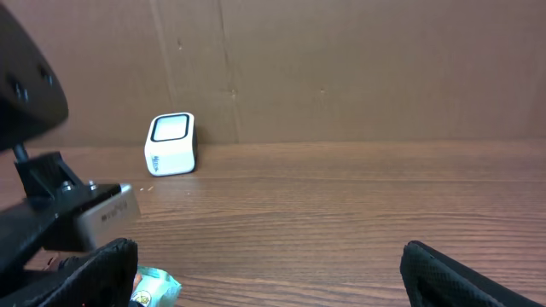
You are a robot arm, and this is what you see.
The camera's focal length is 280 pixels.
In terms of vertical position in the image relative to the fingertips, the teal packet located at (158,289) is further down.
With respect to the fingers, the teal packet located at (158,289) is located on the left.
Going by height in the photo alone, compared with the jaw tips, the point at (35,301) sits lower.
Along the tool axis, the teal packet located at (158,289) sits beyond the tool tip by 0.055 m.
